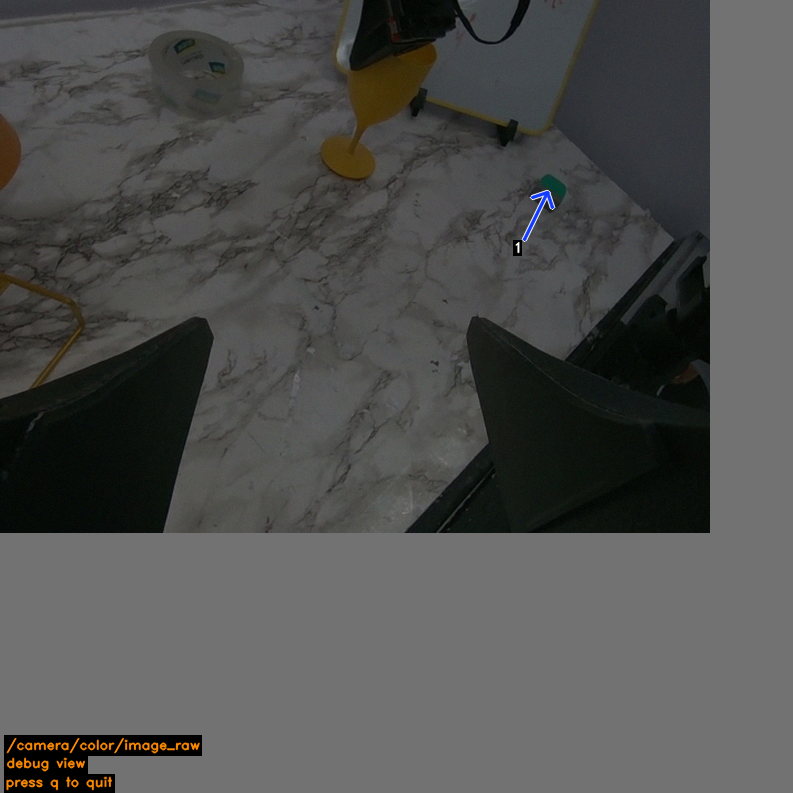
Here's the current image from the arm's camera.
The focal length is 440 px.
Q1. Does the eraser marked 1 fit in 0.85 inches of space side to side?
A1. no

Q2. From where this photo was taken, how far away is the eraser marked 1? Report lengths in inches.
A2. 25.1 inches

